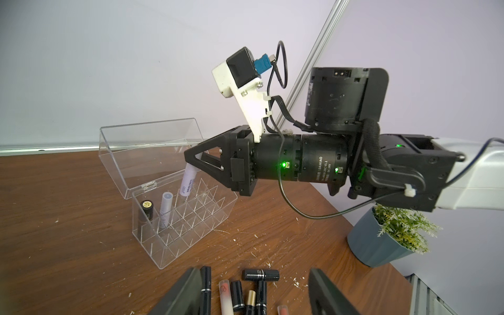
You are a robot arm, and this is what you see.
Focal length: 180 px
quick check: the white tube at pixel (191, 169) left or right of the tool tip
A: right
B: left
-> B
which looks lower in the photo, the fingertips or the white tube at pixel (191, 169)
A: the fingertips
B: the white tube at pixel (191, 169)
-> A
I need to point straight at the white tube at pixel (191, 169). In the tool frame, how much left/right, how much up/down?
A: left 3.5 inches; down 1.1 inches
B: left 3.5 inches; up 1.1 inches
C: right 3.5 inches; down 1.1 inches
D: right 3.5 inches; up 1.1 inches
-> A
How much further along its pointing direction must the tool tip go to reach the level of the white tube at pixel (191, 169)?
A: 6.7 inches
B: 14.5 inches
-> A
